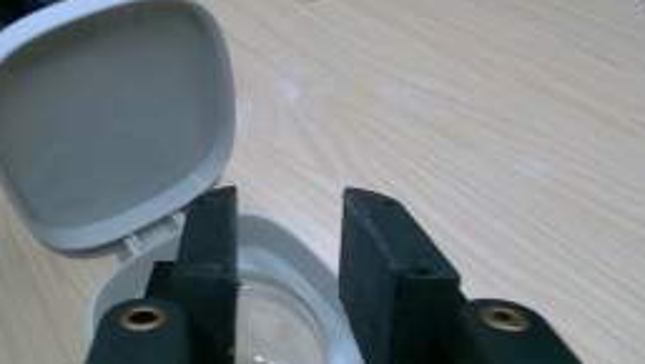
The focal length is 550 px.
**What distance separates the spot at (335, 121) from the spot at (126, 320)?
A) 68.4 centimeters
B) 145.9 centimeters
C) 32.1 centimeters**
C) 32.1 centimeters

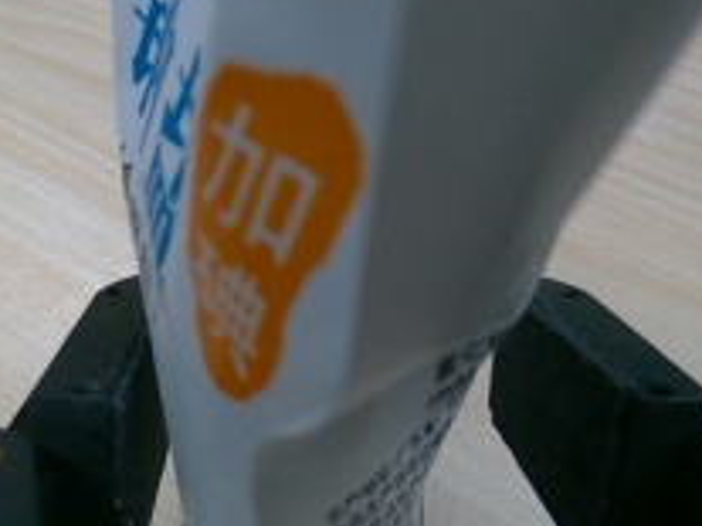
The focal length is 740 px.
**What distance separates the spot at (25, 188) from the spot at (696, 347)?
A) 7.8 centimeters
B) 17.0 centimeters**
B) 17.0 centimeters

